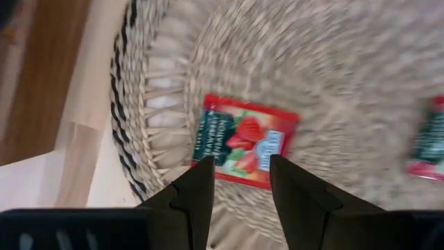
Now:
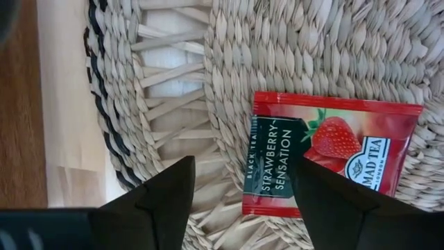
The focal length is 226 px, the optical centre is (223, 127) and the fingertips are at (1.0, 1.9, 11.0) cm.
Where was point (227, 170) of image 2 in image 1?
[188, 141]
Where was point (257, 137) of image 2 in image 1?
[204, 122]
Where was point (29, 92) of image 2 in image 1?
[69, 66]
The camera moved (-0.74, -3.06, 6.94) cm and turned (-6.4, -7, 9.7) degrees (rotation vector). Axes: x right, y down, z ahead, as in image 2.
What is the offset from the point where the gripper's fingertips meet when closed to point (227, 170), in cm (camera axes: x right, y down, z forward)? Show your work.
Match in image 1: (188, 141)
Lens distortion: small
Without the rotation = (188, 141) rotated by (6.4, 7, -9.7) degrees = (217, 119)
Shift in y = 119 - 170 = -51 px
Pixels from centre = 119 - 127 = -8 px
Depth = (focal length * move down - pixels from centre * move ahead) / shift = (226 * (-3.06) - (-8) * 6.94) / (-51) = (-691.56 - (-55.52)) / (-51) = -636.04 / (-51) = 12.5 cm
Right of the camera = (x - centre x) * depth / focal length = (227 - 223) * 12.5 / 226 = 0.2 cm
Down from the camera = (y - centre y) * depth / focal length = (170 - 127) * 12.5 / 226 = 2.4 cm
From the fingertips = (right, down, depth) - fingertips = (0.2, 2.4, 12.5) - (1.0, 1.9, 11.0) = (-0.8, 0.5, 1.5) cm
Would the fingertips close on that exact spot? maybe
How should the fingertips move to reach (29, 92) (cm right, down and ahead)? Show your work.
Match in image 1: (69, 66)
Lens distortion: small
Without the rotation = (69, 66) rotated by (6.4, 7, -9.7) degrees = (93, 68)
Shift in x = 93 - 29 = 64 px
Pixels from centre = 93 - 223 = -130 px
Depth = (focal length * move right - pixels from centre * move ahead) / shift = (226 * (-0.74) - (-130) * 6.94) / 64 = (-167.24 - (-902.2)) / 64 = 734.96 / 64 = 11.5 cm
Right of the camera = (x - centre x) * depth / focal length = (29 - 223) * 11.5 / 226 = -9.9 cm
Down from the camera = (y - centre y) * depth / focal length = (92 - 127) * 11.5 / 226 = -1.8 cm
From the fingertips = (right, down, depth) - fingertips = (-9.9, -1.8, 11.5) - (1.0, 1.9, 11.0) = (-10.9, -3.7, 0.5) cm
Would the fingertips close on that exact spot? no
